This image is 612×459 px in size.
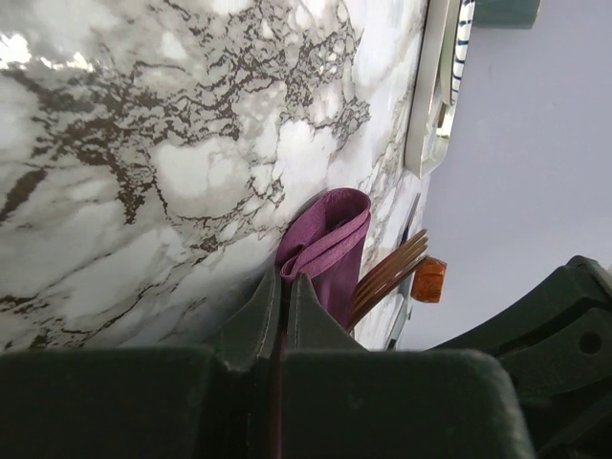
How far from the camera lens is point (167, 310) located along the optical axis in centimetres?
9.8

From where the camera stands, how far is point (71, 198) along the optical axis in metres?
0.067

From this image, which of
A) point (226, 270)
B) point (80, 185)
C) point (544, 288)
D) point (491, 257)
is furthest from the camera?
point (491, 257)

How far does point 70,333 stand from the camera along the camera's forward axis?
0.072m

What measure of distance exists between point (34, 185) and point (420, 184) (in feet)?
1.978

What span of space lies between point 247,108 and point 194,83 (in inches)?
0.95

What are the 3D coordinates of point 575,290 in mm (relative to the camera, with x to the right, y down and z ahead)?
(102, 21, 142)

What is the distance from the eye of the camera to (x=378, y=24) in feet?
0.717

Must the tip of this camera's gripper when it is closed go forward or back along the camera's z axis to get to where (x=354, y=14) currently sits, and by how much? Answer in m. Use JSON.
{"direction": "forward", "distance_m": 0.030}

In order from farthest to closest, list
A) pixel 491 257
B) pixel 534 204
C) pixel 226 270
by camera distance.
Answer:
pixel 491 257
pixel 534 204
pixel 226 270

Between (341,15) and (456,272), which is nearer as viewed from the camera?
(341,15)

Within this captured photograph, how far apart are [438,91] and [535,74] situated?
0.351 meters

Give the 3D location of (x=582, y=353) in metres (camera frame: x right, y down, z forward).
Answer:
(0.093, 0.041, 0.126)

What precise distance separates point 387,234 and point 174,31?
13.90 inches

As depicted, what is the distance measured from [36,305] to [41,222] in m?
0.015

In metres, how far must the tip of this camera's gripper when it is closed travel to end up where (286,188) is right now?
0.037

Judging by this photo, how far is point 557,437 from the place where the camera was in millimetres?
135

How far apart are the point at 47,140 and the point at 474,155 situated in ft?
2.671

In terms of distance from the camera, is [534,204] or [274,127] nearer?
[274,127]

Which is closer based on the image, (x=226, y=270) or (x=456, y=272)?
(x=226, y=270)

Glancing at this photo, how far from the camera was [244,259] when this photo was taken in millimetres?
130

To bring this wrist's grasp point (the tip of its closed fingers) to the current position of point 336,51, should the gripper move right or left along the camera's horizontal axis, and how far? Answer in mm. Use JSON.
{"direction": "right", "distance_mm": 19}

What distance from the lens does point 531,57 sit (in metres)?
0.688

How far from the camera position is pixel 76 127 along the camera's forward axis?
0.065m

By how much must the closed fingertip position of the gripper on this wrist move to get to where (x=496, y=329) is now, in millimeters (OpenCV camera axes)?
(88, 23, 12)

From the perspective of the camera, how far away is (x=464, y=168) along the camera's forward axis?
0.777 metres

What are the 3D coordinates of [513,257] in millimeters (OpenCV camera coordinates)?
(434, 50, 785)
